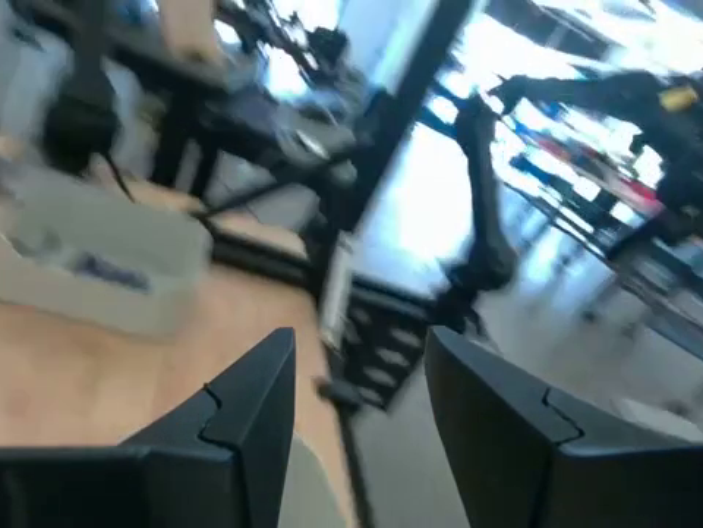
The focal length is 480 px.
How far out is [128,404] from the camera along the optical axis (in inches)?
15.36

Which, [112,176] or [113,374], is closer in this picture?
[113,374]

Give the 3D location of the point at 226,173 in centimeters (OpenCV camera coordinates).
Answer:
(-27.3, -19.5, 101.4)

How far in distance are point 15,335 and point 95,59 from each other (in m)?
0.341

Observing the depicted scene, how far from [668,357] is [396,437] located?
108.83 inches

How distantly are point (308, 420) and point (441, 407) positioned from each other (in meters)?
0.404

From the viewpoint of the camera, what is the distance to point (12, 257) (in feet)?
1.311

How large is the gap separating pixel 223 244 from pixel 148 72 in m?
0.467

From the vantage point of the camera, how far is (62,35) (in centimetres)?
89.9

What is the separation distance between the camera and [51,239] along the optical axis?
51.3 cm

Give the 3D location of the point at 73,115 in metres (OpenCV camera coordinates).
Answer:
(-0.317, -0.170, 0.518)

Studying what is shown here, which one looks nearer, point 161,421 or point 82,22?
point 161,421

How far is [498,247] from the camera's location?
71.1 centimetres

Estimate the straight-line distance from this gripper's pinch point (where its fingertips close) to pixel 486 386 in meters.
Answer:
0.038

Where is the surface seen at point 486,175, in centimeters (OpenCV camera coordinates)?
(19.6, -12.9, 70.6)

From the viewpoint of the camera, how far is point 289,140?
3.419 ft

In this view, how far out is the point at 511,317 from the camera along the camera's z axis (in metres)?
3.121

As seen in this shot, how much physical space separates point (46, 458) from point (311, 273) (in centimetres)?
65.4

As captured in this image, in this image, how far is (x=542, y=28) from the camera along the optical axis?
157.20 inches

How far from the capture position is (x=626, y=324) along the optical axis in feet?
12.749

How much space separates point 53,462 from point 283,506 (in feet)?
1.229

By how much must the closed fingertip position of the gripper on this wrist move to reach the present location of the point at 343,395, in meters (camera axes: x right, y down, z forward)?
(-0.013, 0.123, 0.408)

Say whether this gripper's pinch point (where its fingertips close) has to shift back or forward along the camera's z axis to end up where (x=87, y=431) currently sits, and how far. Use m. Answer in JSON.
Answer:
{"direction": "forward", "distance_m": 0.242}

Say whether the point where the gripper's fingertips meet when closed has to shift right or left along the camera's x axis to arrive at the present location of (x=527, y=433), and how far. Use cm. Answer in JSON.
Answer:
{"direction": "right", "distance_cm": 2.1}

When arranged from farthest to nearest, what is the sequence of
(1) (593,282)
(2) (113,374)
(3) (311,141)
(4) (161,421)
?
(1) (593,282), (3) (311,141), (2) (113,374), (4) (161,421)

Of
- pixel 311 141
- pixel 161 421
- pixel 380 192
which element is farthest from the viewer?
pixel 311 141

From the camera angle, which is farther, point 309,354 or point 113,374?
point 309,354
